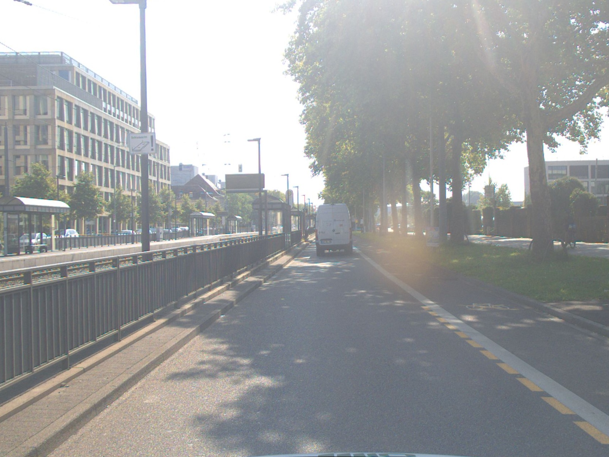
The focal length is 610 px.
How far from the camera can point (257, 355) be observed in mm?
7323

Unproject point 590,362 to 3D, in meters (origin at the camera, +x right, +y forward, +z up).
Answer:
(3.32, 7.00, -1.48)

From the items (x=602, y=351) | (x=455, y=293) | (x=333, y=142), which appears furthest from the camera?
(x=333, y=142)

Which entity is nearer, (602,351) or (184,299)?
(602,351)

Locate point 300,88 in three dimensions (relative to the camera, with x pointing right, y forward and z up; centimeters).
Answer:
(-15, 2438, 528)

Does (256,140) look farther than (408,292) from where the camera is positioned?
Yes

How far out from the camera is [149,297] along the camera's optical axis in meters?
8.56

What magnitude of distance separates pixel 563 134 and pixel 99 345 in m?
33.0

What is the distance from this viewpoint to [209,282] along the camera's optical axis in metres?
12.8

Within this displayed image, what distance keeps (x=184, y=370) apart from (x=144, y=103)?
13.9 feet

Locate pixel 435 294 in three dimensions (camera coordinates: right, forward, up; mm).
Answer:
(2960, 13739, -1421)

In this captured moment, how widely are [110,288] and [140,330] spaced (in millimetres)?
1161

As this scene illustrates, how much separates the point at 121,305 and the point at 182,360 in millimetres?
1029

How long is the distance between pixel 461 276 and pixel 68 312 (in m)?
13.6

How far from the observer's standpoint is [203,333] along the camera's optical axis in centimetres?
880

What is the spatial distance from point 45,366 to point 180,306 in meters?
4.98

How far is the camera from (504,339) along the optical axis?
27.1 feet

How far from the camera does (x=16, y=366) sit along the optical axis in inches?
196

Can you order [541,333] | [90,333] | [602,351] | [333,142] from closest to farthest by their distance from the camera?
[90,333] → [602,351] → [541,333] → [333,142]

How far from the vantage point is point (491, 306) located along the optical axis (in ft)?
38.0

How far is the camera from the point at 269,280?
18482 mm

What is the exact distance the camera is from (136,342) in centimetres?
747

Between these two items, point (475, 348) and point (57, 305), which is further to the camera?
point (475, 348)
